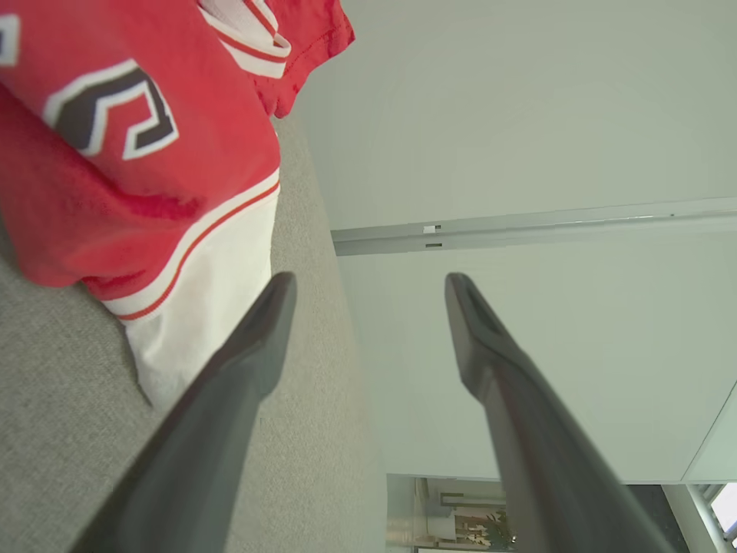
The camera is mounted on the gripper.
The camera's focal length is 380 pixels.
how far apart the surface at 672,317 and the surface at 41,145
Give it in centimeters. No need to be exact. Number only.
103

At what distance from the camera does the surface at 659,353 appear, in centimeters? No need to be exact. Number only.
86

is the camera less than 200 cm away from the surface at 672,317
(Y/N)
Y

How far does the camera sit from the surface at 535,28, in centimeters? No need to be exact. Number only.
56

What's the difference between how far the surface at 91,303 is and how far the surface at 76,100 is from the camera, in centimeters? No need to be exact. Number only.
7

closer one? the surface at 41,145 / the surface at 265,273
surface at 41,145

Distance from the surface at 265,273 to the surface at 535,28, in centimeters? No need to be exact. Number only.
60

